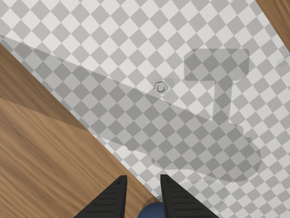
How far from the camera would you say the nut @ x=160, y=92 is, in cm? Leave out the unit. 22.5
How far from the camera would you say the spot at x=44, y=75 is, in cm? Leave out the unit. 22.4
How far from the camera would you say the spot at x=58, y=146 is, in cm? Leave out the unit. 24.8
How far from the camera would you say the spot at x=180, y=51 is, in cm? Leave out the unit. 22.1
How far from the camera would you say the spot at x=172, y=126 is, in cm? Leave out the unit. 24.1
